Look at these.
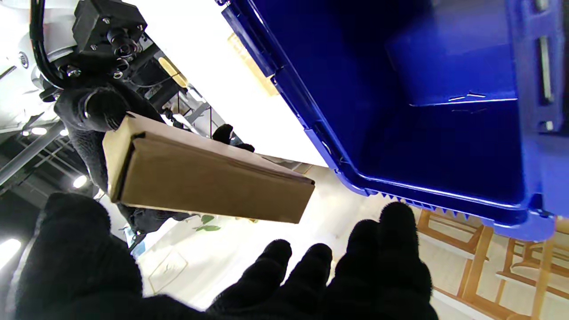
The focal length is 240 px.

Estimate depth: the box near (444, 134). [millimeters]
278

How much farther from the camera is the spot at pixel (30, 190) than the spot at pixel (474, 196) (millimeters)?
3418

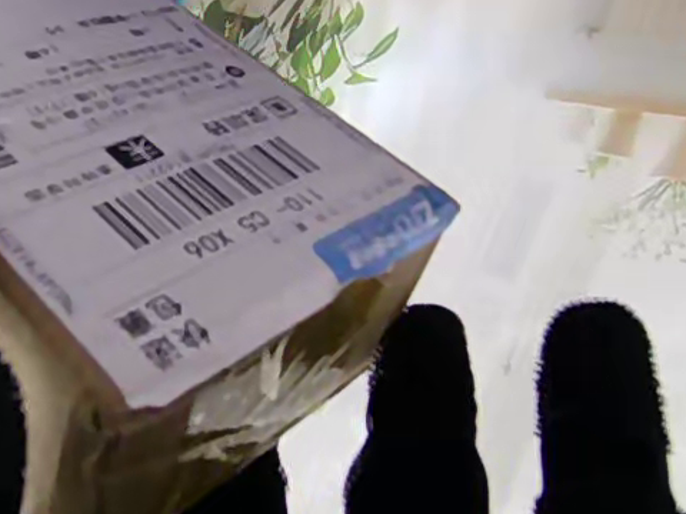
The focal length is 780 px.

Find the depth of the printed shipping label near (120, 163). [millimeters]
124

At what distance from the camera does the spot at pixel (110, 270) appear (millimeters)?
108

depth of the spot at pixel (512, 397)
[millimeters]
657

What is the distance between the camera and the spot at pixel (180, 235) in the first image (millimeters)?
852

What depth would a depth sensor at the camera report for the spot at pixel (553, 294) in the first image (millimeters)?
415

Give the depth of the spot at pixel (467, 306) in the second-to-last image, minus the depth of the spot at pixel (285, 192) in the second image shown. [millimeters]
318

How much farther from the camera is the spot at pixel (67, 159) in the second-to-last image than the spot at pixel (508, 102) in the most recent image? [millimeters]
3222

